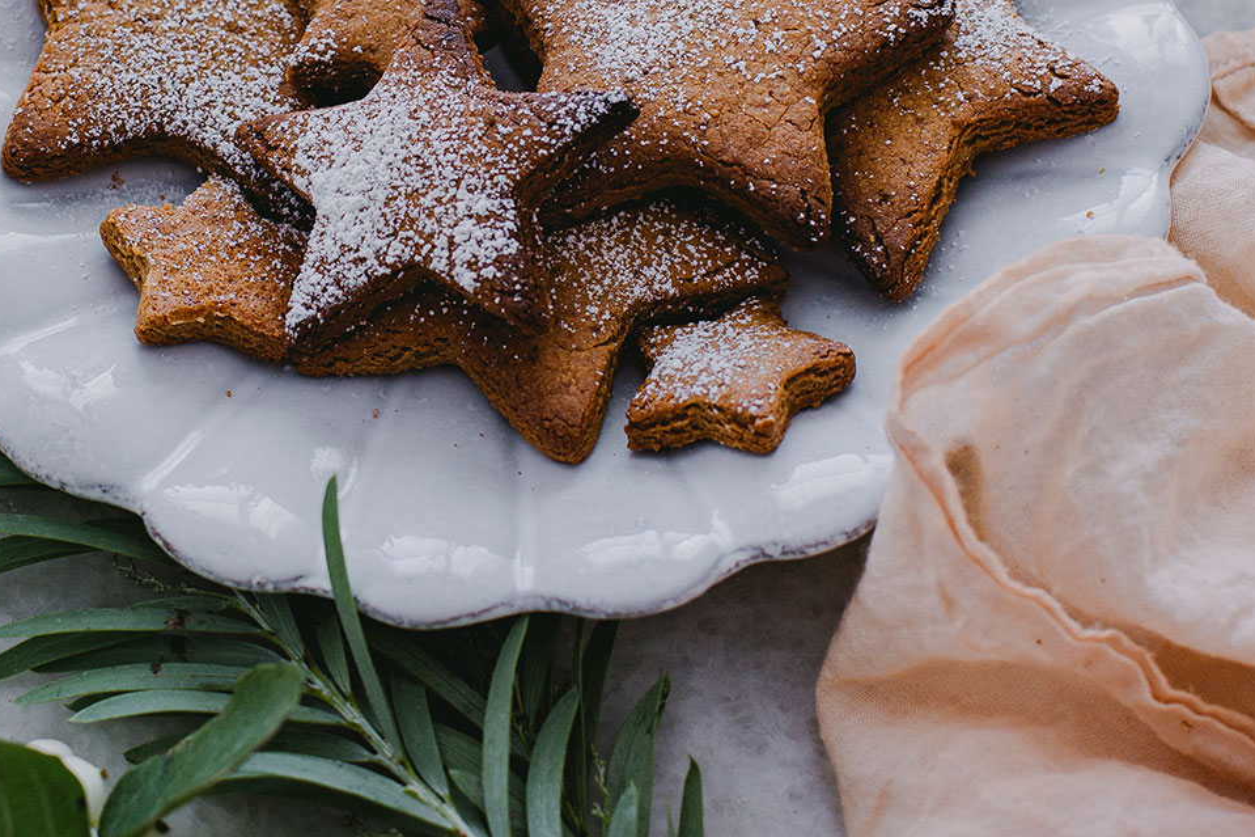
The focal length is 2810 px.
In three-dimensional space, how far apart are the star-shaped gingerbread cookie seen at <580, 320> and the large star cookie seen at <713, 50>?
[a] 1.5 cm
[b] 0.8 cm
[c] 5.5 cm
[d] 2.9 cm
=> c
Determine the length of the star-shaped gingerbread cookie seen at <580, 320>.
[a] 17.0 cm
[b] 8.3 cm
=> b
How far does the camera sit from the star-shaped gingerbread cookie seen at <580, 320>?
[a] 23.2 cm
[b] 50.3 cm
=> b
